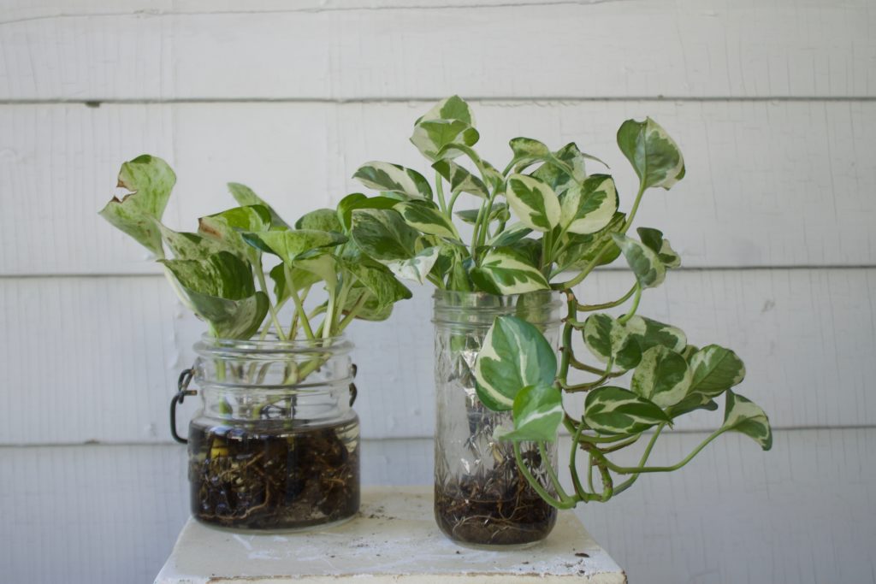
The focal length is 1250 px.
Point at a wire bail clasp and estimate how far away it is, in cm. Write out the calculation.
Location: (180, 400)
Edge pixels: (174, 439), (187, 368)
Span in pixels = √((187 − 174)² + (439 − 368)²) = 72 px
Physical span ≈ 4.7 cm
Depth = focal length × physical span ÷ span in pixels = 1250 × 4.7 ÷ 72 = 81.6 cm
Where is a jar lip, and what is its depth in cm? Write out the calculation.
Location: (271, 345)
Edge pixels: (194, 345), (352, 344)
Span in pixels = √((352 − 194)² + (345 − 344)²) = 158 px
Physical span ≈ 9.7 cm
Depth = focal length × physical span ÷ span in pixels = 1250 × 9.7 ÷ 158 = 76.7 cm
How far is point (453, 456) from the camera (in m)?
0.74
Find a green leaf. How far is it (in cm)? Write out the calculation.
Location: (221, 293)
Edge pixels: (159, 260), (260, 325)
Span in pixels = √((260 − 159)² + (325 − 260)²) = 120 px
Physical span ≈ 7.0 cm
Depth = focal length × physical span ÷ span in pixels = 1250 × 7.0 ÷ 120 = 72.9 cm
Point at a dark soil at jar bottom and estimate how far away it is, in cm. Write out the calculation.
Location: (275, 476)
Edge pixels: (190, 478), (358, 474)
Span in pixels = √((358 − 190)² + (478 − 474)²) = 168 px
Physical span ≈ 10.3 cm
Depth = focal length × physical span ÷ span in pixels = 1250 × 10.3 ÷ 168 = 76.6 cm
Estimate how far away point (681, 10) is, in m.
0.92
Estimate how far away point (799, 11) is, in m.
0.93
